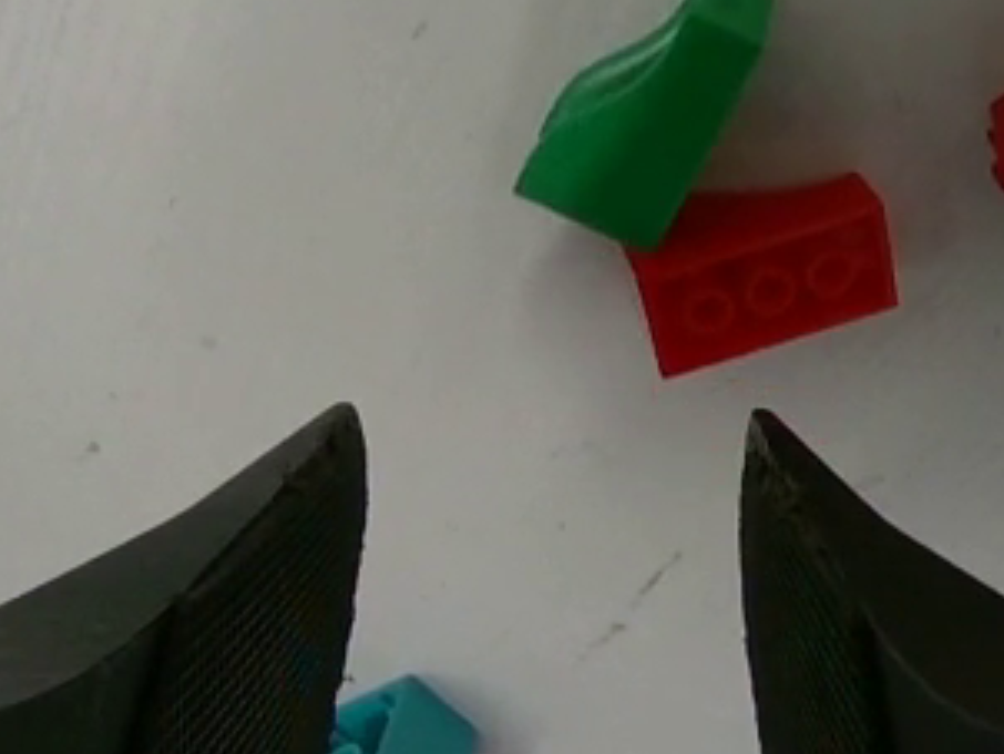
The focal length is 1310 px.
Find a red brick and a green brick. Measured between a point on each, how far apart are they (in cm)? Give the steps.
Red brick: pixel (762, 277), depth ≈ 16.1 cm
Green brick: pixel (646, 101), depth ≈ 15.0 cm
Difference across the image ≈ 2.5 cm
Depth difference = 16.1 - 15.0 = 1.1 cm
Total distance = sqrt(difference across the image^2 + depth difference^2) = sqrt(2.5^2 + 1.1^2) = 2.7 cm
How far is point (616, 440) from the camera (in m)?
0.199
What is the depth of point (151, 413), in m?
0.213
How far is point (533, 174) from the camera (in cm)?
15.9
